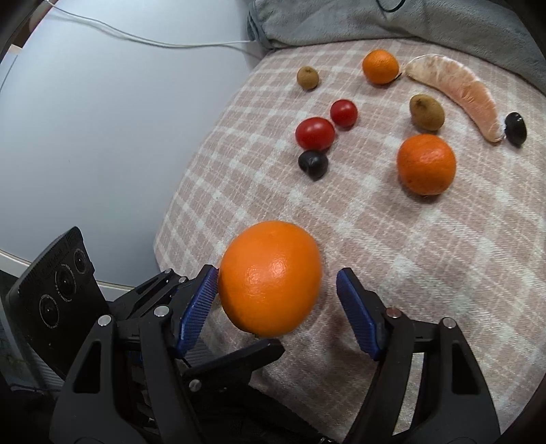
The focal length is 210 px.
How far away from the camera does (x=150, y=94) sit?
0.228 meters

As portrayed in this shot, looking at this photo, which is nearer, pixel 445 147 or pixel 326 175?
pixel 445 147

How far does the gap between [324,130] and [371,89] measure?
77mm

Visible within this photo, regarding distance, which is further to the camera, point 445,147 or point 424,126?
point 424,126

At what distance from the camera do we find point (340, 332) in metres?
0.115

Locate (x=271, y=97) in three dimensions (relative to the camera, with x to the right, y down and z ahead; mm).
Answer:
(-4, -146, 233)

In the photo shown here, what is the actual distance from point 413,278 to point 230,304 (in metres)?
0.107

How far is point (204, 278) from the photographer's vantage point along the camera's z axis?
0.326ft

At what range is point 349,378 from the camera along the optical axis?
0.099 m

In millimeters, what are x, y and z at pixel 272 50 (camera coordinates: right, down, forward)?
(-2, -279, 276)

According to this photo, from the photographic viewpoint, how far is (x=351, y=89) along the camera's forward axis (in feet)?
0.550

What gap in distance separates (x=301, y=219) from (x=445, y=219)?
0.104 meters

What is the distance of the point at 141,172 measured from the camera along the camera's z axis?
269 mm

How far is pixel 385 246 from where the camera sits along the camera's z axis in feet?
0.385

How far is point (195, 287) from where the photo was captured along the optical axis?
0.298ft

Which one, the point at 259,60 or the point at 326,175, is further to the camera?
the point at 259,60
